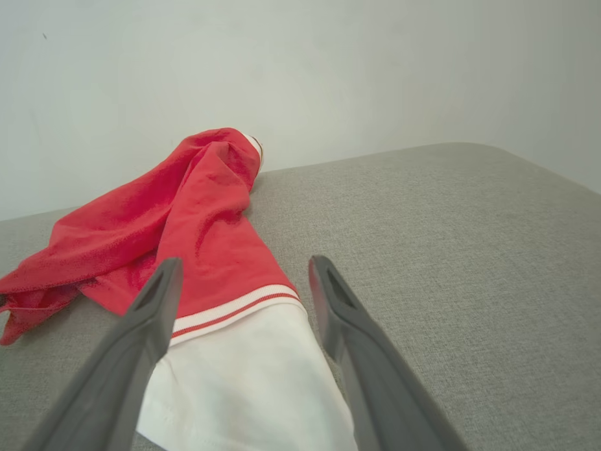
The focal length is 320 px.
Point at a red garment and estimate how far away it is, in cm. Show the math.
Pixel: (168, 216)
Edges: (7, 298), (245, 218)
Size in pixels = √((245 - 7)² + (298 - 218)²) = 251 px
True size ≈ 20.2 cm
Depth = focal length × true size / size in pixels = 320 × 20.2 / 251 = 25.8 cm
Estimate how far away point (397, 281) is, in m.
0.239
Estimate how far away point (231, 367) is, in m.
0.187
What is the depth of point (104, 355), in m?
0.072
